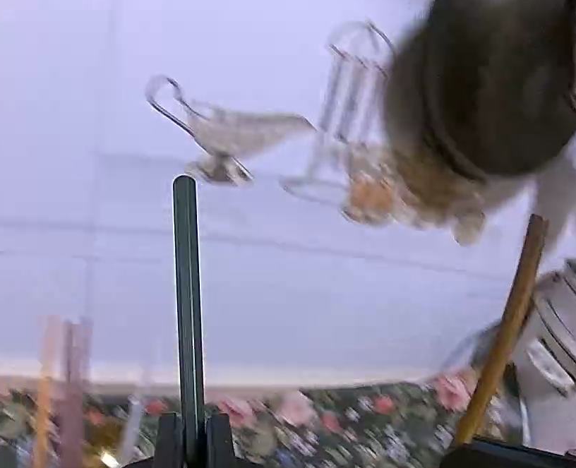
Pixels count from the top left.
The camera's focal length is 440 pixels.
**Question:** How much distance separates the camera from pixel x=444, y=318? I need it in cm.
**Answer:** 51.4 cm

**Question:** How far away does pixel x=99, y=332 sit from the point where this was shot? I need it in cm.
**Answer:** 37.5 cm

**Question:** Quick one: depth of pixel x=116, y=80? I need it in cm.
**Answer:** 29.1 cm

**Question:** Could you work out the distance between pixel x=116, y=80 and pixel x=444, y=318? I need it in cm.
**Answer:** 44.4 cm

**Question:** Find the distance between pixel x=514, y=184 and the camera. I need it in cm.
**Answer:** 45.6 cm

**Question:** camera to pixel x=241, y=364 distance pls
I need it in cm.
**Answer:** 44.6 cm

